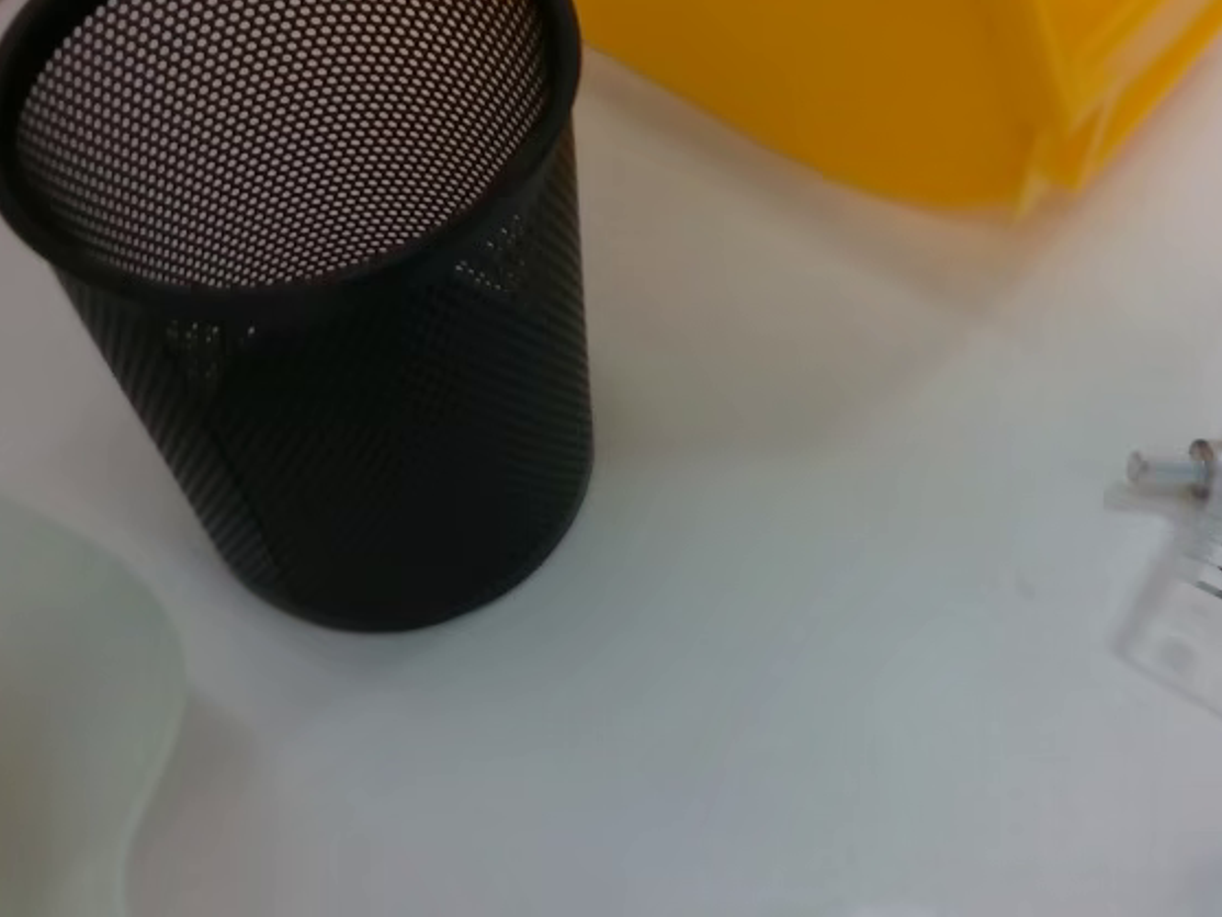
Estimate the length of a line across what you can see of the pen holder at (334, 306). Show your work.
Real size ≈ 7.6 cm
Edges: (48, 262), (581, 246)
Apparent size = √((581 − 48)² + (262 − 246)²) = 533 px
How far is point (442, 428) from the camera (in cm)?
19.9
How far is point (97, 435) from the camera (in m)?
0.28
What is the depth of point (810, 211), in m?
0.29
